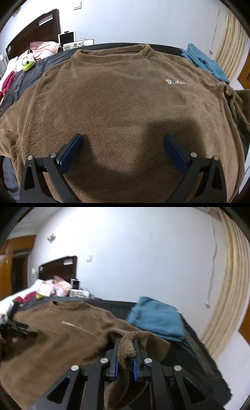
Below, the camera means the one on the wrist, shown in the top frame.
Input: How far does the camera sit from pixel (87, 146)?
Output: Roughly 10.4 centimetres.
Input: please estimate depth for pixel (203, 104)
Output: Depth: 15.6 centimetres.
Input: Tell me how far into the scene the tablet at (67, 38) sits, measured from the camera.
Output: I'd say 62.1 centimetres.
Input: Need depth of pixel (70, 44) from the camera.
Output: It's about 60.8 centimetres away.
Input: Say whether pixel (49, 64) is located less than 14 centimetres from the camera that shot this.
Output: No
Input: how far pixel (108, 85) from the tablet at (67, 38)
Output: They're about 90.8 centimetres apart.
